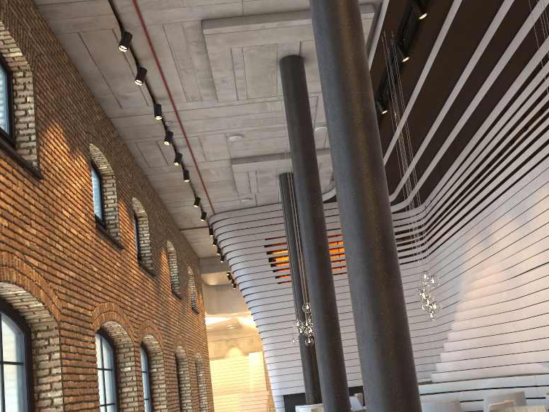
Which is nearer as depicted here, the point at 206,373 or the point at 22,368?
the point at 22,368

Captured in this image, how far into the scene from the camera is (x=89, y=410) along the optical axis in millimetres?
7774

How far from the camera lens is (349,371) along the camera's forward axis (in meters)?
16.4

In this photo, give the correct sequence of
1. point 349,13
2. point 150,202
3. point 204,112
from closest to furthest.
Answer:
point 349,13
point 204,112
point 150,202

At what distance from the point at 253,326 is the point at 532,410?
32222 mm

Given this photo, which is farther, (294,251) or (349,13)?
(294,251)

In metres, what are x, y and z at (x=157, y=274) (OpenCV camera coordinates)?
(-2.64, 1.55, 14.24)

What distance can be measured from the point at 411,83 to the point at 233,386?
88.2ft

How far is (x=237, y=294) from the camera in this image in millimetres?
29932

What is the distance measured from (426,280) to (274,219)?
9625 mm

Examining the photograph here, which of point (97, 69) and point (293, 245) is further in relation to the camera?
point (293, 245)

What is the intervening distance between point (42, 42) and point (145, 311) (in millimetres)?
5748

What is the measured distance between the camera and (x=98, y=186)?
1103 cm

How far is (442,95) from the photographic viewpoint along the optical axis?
11030 millimetres

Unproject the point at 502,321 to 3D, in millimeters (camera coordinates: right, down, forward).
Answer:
(3955, 1991, 10664)

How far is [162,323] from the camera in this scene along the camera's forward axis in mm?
13863

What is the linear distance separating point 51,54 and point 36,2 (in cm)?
66

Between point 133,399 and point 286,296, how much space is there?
7244 mm

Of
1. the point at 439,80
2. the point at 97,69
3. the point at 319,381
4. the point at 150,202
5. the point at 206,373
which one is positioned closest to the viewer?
the point at 97,69

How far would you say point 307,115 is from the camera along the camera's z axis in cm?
939

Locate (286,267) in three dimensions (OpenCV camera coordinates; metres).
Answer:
(0.33, 1.71, 17.29)

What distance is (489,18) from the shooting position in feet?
28.7

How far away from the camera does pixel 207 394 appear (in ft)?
67.9
